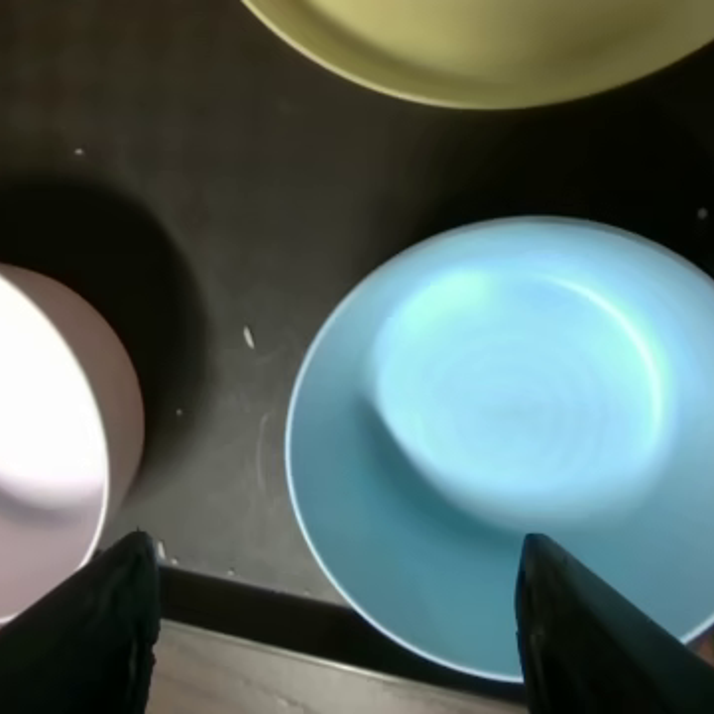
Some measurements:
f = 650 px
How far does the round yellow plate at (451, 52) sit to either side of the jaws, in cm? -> right by 3.4 centimeters
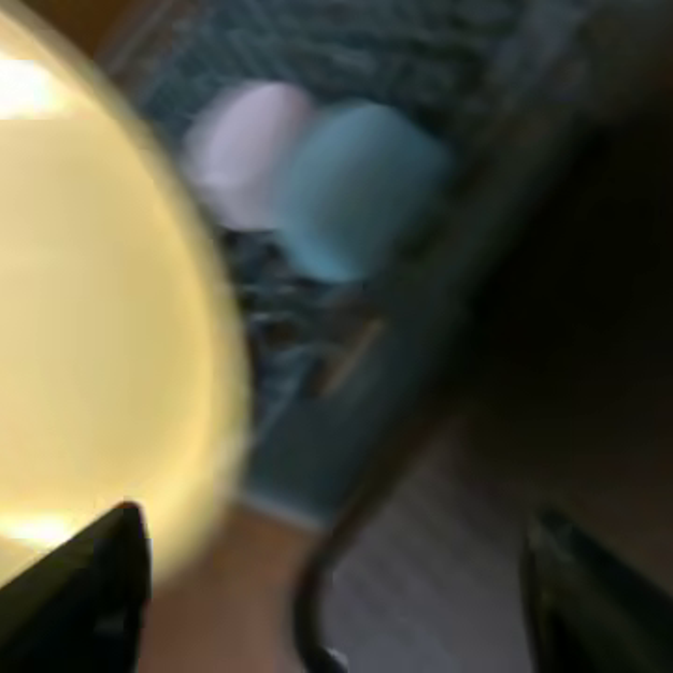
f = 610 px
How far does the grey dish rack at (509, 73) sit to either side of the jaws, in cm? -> right by 9.5 centimeters
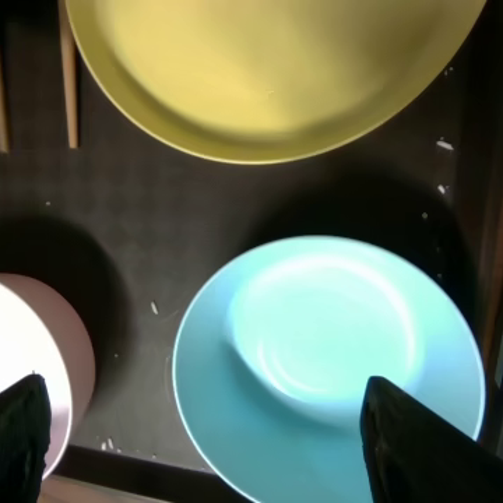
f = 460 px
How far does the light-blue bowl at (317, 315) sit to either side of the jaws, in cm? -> right by 5.6 centimeters
